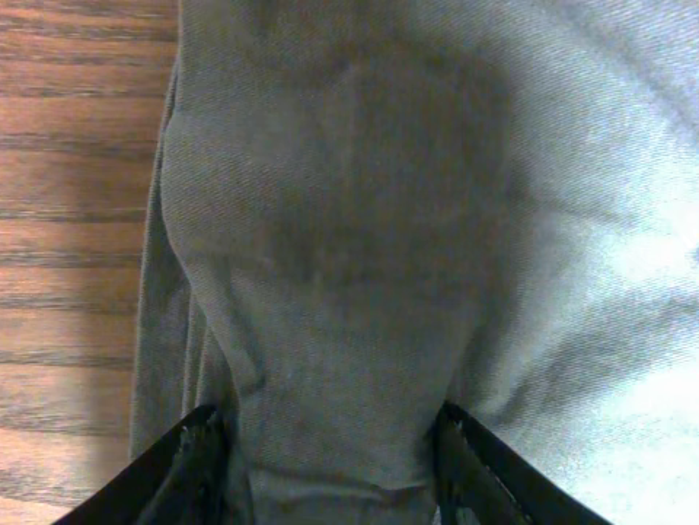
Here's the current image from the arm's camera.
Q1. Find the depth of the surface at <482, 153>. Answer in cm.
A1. 9.9 cm

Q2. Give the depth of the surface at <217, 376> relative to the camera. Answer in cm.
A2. 9.3 cm

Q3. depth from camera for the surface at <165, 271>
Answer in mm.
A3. 91 mm

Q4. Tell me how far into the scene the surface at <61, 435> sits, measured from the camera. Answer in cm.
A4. 9.3 cm

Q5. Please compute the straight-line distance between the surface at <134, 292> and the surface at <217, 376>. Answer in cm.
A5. 2.4 cm

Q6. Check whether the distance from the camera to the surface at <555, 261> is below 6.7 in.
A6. Yes

